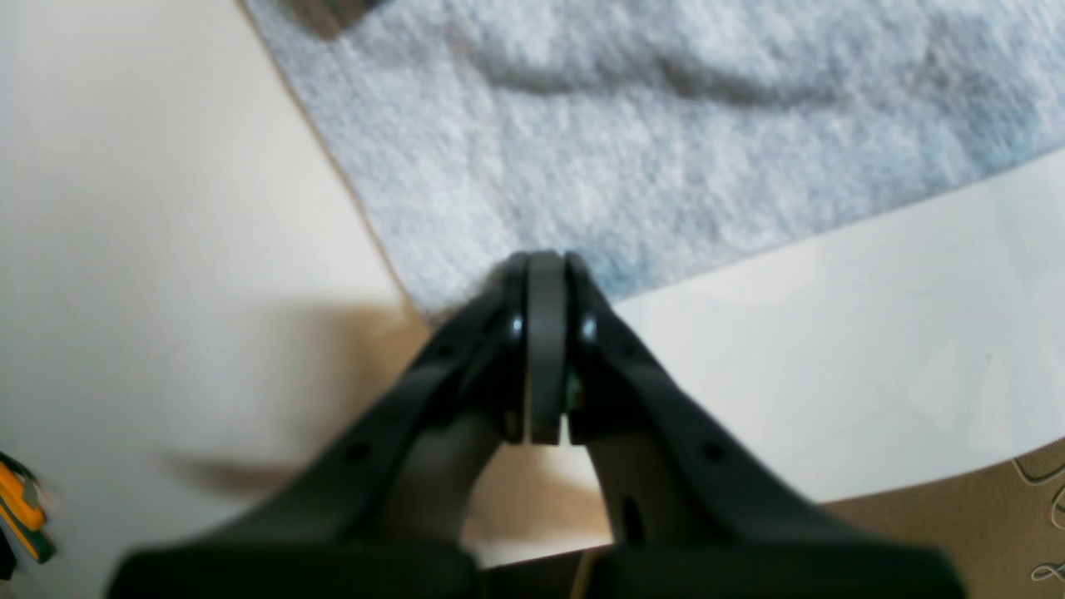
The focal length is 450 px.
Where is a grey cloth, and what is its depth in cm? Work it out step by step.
Position in the image: (652, 134)
Endpoints: (334, 158), (1032, 158)
Size in pixels = 1032 − 334 = 698 px
True size ≈ 15.1 cm
Distance = focal length × true size ÷ size in pixels = 450 × 15.1 ÷ 698 = 9.7 cm
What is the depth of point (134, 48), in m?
0.133
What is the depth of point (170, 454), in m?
0.216
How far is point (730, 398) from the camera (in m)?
0.123
